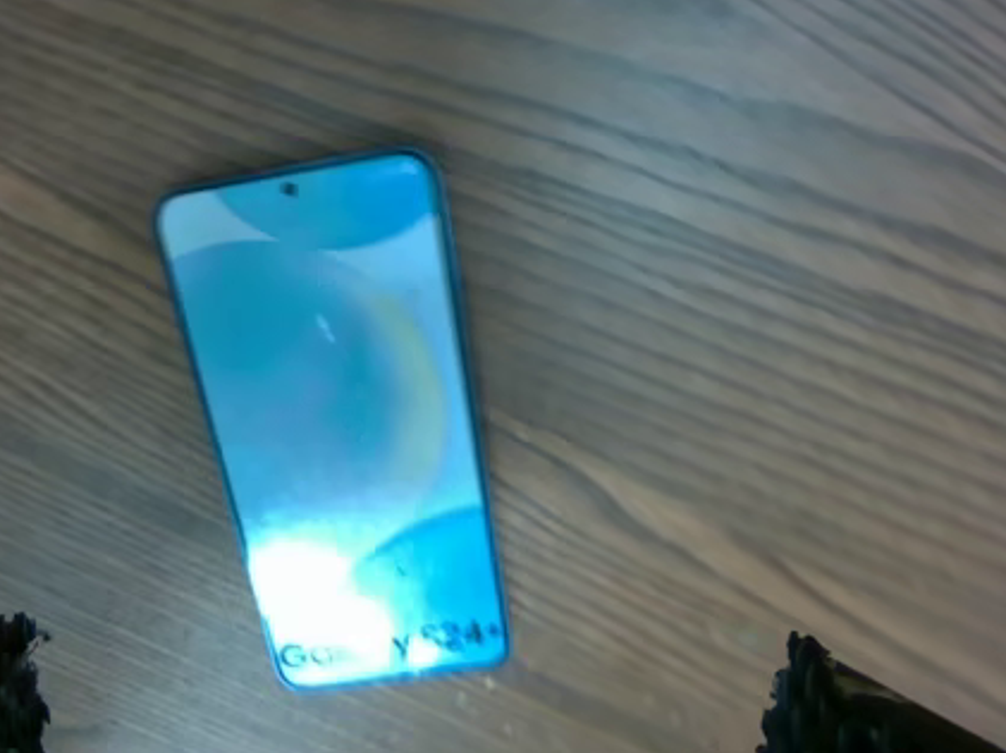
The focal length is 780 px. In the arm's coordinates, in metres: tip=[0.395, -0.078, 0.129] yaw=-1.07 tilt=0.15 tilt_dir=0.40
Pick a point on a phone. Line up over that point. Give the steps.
Phone: at (309, 256)
Where the gripper would land: (406, 399)
Gap right in the image ≈ -0.026 m
Gap up in the image ≈ 0.038 m
Image right, in the arm's axes = (cos(yaw), sin(yaw)) = (cos(-1.07), sin(-1.07)) = (0.480, -0.877)
Image up, in the arm's axes = (-sin(yaw), cos(yaw)) = (0.877, 0.480)
Move = gap right * image right + gap up * image up = -0.026 * (0.480, -0.877) + 0.038 * (0.877, 0.480) = (0.021, 0.041) m
New position = tip + move = (0.395, -0.078) + (0.021, 0.041) = (0.416, -0.037) m
Distance to move = sqrt(0.021^2 + 0.041^2) = 0.046 m
Lined up to begin with (within 0.02 m)? 0.046 >= 0.02, so no
